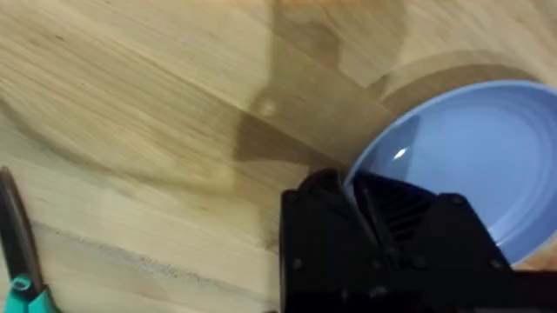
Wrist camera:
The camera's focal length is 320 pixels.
Find the distance between pixel column 60, row 135 and the camera. (in centimeters)
roughly 18.3 cm
How far apart are pixel column 131, row 63 and pixel column 36, row 91 in real space, point to point? (in centimeters)
roughly 5.5 cm
Report the depth value at pixel column 443, row 81. (in centimeters)
roughly 18.6 cm
From this vantage point, how far off is pixel column 297, row 61? (in centimeters)
roughly 17.3 cm
Say the depth of pixel column 84, row 43. (in centimeters)
roughly 16.0 cm
